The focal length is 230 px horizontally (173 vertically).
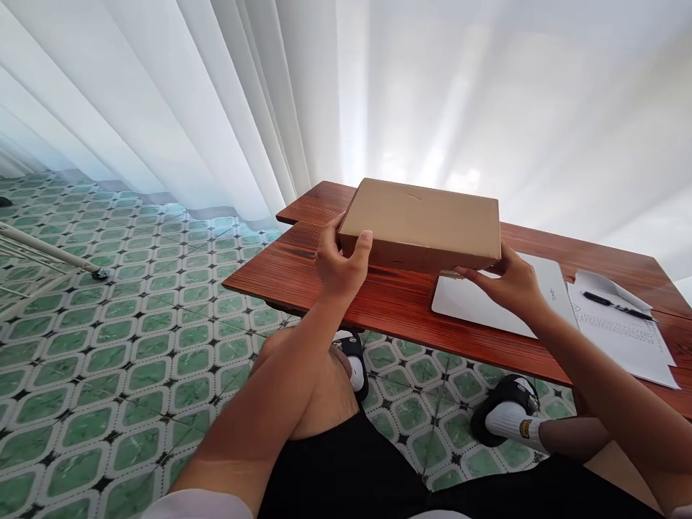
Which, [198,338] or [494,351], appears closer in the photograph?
[494,351]

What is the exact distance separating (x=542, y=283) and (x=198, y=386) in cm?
100.6

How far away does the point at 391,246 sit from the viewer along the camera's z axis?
0.430 metres

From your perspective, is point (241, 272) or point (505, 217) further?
point (505, 217)

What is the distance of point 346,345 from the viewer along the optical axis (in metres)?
0.732

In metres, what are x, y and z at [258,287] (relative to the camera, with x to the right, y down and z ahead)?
(-0.147, 0.064, 0.431)

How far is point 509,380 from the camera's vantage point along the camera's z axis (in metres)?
0.675

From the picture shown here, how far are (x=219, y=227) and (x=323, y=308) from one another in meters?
1.182

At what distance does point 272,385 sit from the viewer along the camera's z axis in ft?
0.881

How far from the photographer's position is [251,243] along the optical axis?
1.199 metres

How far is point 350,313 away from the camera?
39.3cm

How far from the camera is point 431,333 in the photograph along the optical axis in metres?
0.353

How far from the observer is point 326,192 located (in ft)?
2.235

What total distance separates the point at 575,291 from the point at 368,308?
44.9 centimetres

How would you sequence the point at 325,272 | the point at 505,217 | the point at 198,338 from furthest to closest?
1. the point at 198,338
2. the point at 505,217
3. the point at 325,272

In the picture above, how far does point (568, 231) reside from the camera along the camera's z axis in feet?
1.730

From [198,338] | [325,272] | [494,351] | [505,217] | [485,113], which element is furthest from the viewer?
[198,338]

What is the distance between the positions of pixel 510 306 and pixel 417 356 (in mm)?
639

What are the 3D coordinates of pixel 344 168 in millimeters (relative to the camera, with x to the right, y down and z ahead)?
(-1, -363, 699)

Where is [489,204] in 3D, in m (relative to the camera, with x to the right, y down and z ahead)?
(0.212, -0.108, 0.306)

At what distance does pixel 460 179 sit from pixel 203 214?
1135 mm

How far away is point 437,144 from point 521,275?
0.471 meters
